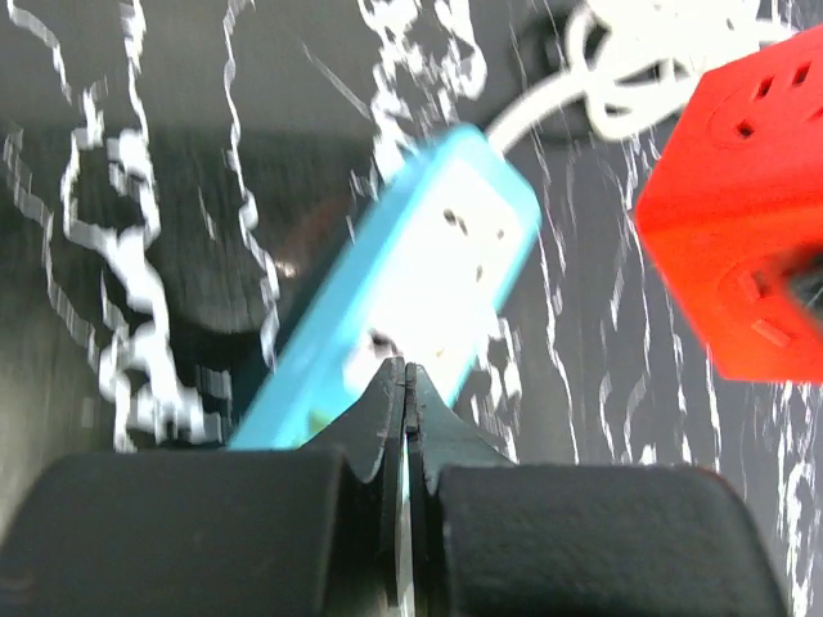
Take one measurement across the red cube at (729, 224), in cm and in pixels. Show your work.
Real size ≈ 7.5 cm
Edges: (729, 64), (729, 378)
Apparent size = 378 - 64 = 314 px
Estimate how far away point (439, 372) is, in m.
0.17
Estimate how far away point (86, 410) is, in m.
0.14
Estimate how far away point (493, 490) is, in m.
0.04
